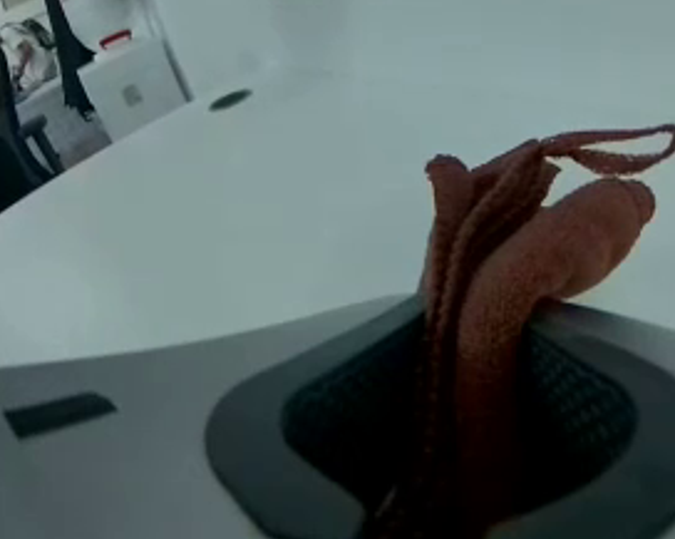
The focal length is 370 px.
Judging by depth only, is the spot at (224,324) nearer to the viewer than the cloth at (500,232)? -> no
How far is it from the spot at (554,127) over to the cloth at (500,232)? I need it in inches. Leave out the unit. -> 7.3
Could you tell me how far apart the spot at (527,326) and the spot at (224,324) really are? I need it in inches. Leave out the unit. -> 7.0
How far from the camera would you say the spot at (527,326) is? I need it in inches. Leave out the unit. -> 3.4
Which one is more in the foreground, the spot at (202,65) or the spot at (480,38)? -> spot at (480,38)
